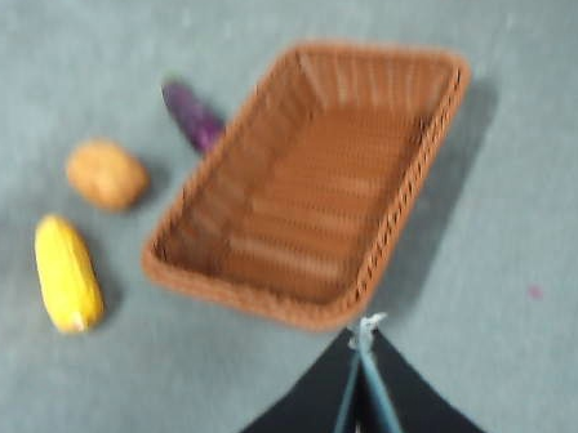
**Distance of the reddish-brown woven wicker basket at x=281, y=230 from the gripper fingertips?**
Approximately 15.0 inches

